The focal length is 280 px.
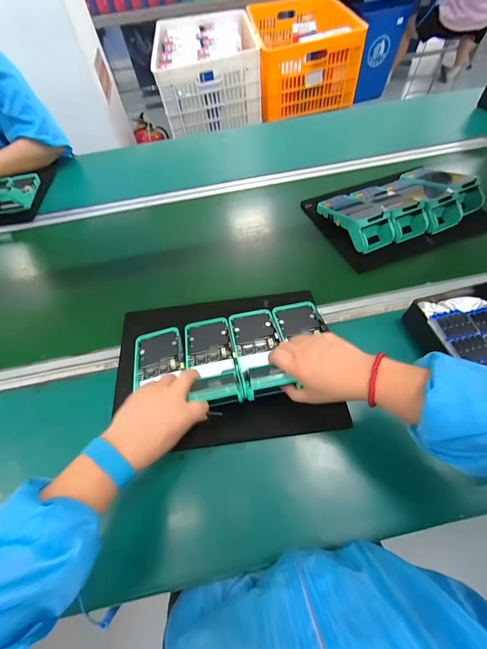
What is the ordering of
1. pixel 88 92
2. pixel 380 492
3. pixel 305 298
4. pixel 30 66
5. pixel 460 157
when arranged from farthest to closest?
1. pixel 88 92
2. pixel 30 66
3. pixel 460 157
4. pixel 305 298
5. pixel 380 492

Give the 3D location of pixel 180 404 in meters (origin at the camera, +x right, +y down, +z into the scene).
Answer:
(-0.075, 0.094, 0.329)

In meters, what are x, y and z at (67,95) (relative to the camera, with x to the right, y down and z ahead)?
(-0.748, -0.970, 1.181)

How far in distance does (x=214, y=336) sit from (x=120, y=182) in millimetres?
1090

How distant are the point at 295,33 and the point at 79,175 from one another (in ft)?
4.69

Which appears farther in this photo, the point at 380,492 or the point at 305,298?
the point at 305,298

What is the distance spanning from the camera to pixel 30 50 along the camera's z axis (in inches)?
40.89

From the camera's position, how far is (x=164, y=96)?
1.28m

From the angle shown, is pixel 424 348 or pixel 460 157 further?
pixel 460 157

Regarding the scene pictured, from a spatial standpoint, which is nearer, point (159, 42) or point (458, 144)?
point (458, 144)

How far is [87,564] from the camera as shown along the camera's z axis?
0.796 ft

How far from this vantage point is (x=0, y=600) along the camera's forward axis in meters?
0.19

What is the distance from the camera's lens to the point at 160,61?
136.3 cm

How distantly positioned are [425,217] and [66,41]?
1.50 metres

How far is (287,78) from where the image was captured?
142.5 centimetres

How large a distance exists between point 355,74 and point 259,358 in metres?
1.71

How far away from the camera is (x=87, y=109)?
4.103ft

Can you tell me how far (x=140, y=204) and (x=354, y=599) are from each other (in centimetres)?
81.5

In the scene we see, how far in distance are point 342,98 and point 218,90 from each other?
0.67 meters

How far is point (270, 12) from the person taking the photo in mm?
1705

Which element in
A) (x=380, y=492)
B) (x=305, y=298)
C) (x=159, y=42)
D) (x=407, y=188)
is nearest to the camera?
(x=380, y=492)

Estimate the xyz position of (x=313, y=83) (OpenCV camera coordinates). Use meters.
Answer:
(0.354, -1.228, 1.448)

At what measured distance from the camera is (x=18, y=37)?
3.282ft
